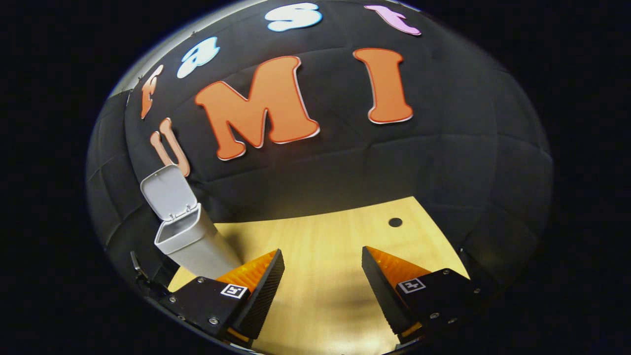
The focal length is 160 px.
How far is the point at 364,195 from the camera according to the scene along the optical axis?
68.2 centimetres
